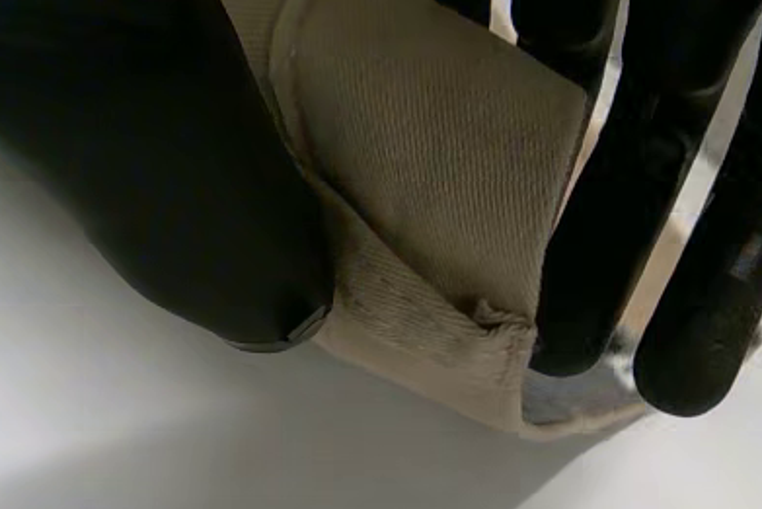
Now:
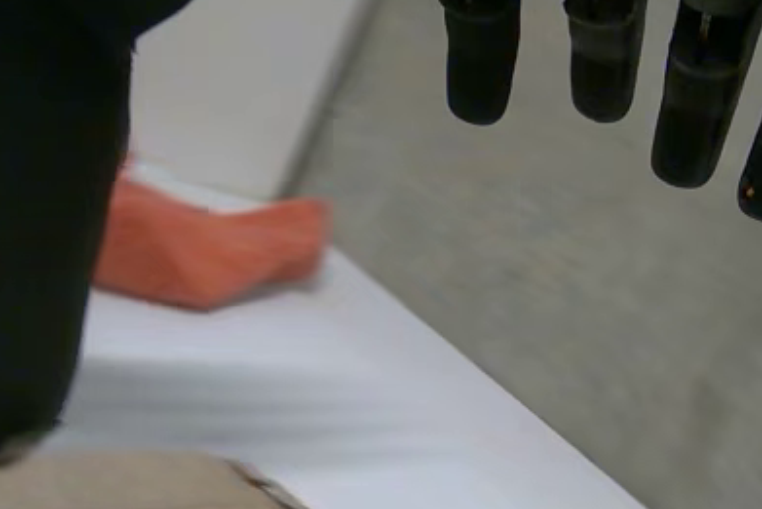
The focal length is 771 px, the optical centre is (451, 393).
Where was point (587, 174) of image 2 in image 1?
out of view
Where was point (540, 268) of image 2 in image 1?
out of view
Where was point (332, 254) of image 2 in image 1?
out of view
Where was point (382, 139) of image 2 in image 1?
out of view
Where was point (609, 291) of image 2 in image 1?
out of view
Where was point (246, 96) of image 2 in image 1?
out of view
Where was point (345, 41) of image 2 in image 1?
out of view
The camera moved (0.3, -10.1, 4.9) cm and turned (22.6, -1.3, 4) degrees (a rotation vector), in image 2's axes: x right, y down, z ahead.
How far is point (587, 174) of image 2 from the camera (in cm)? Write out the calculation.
Same point in image 1: out of view, so can't triangulate
Depth by eye ≈ 73.8 cm
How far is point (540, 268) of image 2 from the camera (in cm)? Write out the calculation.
Same point in image 1: out of view, so can't triangulate
Depth by eye ≈ 76.8 cm
